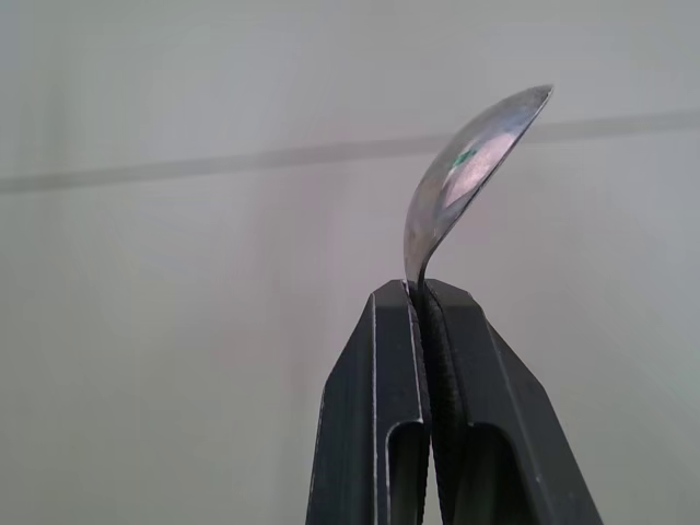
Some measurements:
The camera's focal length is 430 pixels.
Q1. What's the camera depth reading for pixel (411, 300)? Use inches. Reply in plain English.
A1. The picture puts pixel (411, 300) at a depth of 3.4 inches.

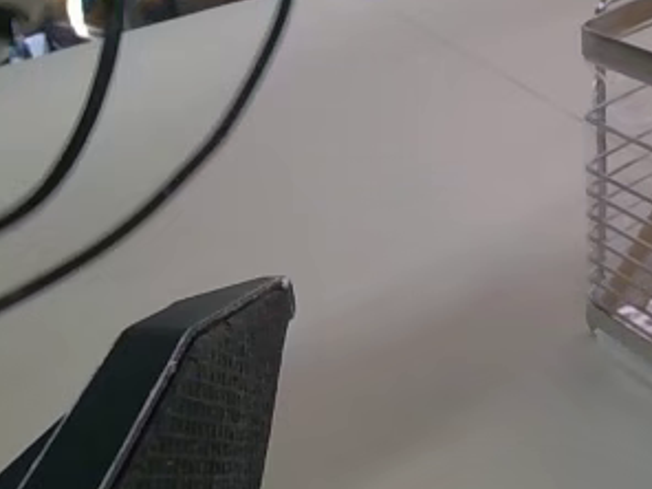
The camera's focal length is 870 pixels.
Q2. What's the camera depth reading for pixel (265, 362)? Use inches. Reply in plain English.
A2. The picture puts pixel (265, 362) at a depth of 3.8 inches.

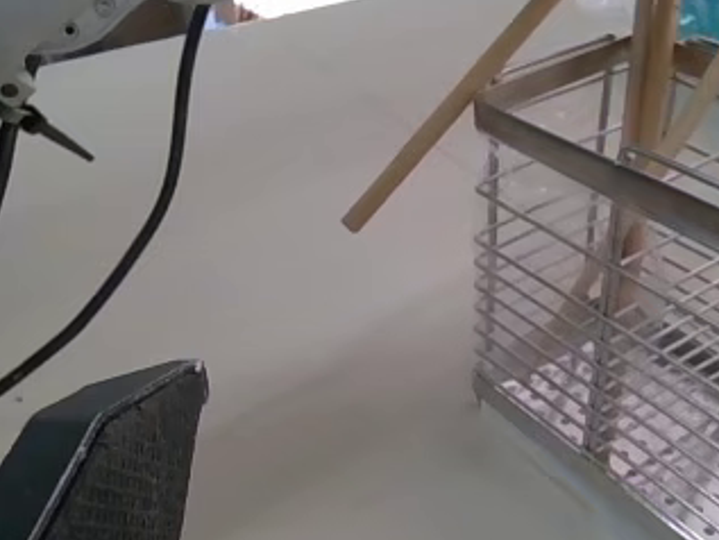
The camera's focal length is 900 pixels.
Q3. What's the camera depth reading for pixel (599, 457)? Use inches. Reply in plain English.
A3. The picture puts pixel (599, 457) at a depth of 13.2 inches.

